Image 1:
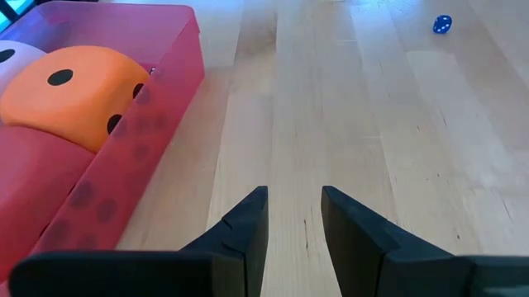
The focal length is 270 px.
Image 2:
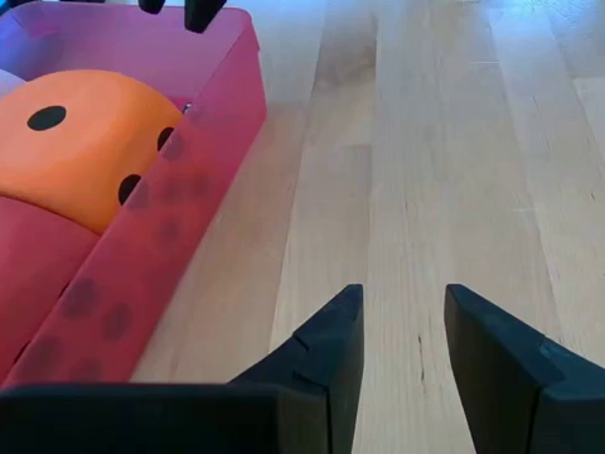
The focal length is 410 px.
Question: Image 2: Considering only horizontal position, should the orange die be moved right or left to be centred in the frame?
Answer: right

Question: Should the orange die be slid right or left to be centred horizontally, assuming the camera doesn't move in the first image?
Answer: right

